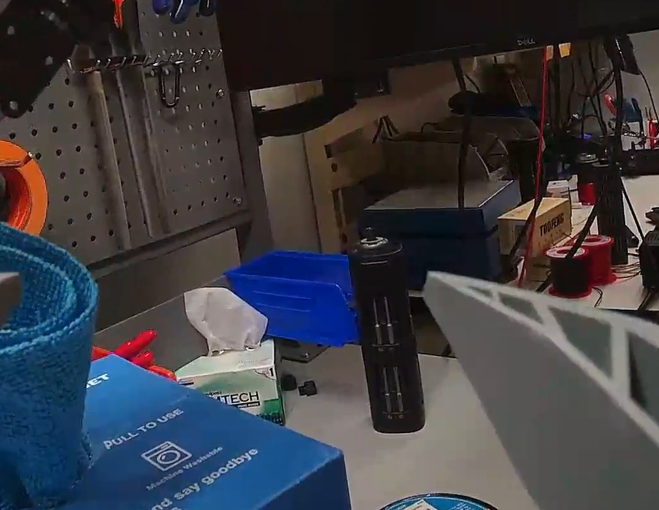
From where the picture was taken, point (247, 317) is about 78.5 centimeters away.
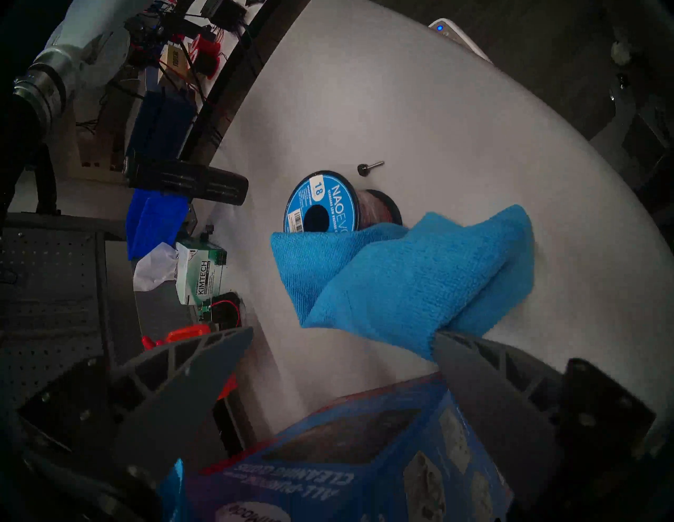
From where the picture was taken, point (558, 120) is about 18.4 centimeters away.
